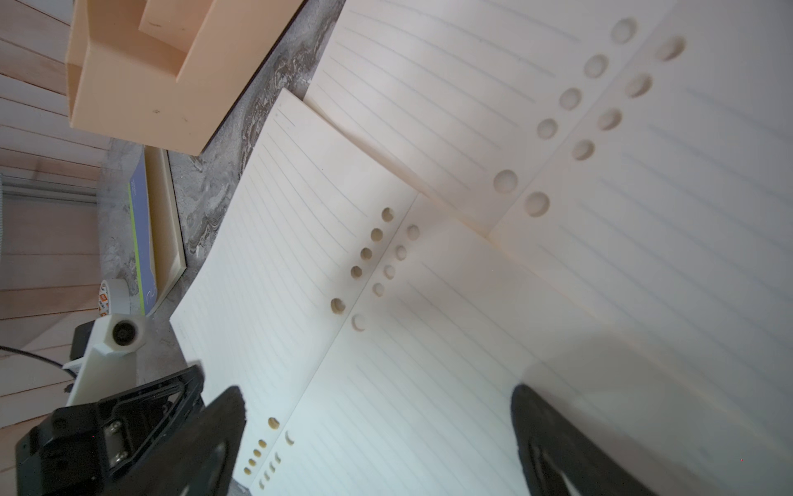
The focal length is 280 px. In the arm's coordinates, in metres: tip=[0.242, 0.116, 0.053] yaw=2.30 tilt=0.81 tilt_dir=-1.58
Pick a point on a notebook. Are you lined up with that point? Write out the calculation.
Notebook: at (574, 261)
Where the gripper would land if it went straight down: (420, 377)
Offset right in the image ≈ 0.053 m
Offset up in the image ≈ 0.046 m
Image right, in the arm's axes = (cos(yaw), sin(yaw)) = (cos(2.30), sin(2.30)) = (-0.666, 0.746)
Image up, in the arm's axes = (-sin(yaw), cos(yaw)) = (-0.746, -0.666)
Move = offset right · image right + offset up · image up = 0.053 · (-0.666, 0.746) + 0.046 · (-0.746, -0.666) = (-0.070, 0.009) m
Target = tip + move = (0.242, 0.116) + (-0.070, 0.009) = (0.172, 0.125) m
Length of the move = √((-0.070)² + 0.009²) = 0.071 m
Lined up (within 0.02 m)? 0.071 ≥ 0.02, so no
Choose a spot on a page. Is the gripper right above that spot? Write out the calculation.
Page: at (318, 207)
Where the gripper would land if it went straight down: (420, 377)
Offset right in the image ≈ -0.061 m
Offset up in the image ≈ 0.072 m
Image right, in the arm's axes = (cos(yaw), sin(yaw)) = (cos(2.30), sin(2.30)) = (-0.666, 0.746)
Image up, in the arm's axes = (-sin(yaw), cos(yaw)) = (-0.746, -0.666)
Move = offset right · image right + offset up · image up = -0.061 · (-0.666, 0.746) + 0.072 · (-0.746, -0.666) = (-0.013, -0.093) m
Target = tip + move = (0.242, 0.116) + (-0.013, -0.093) = (0.229, 0.023) m
Length of the move = √((-0.013)² + (-0.093)²) = 0.094 m
Lined up (within 0.02 m)? 0.094 ≥ 0.02, so no
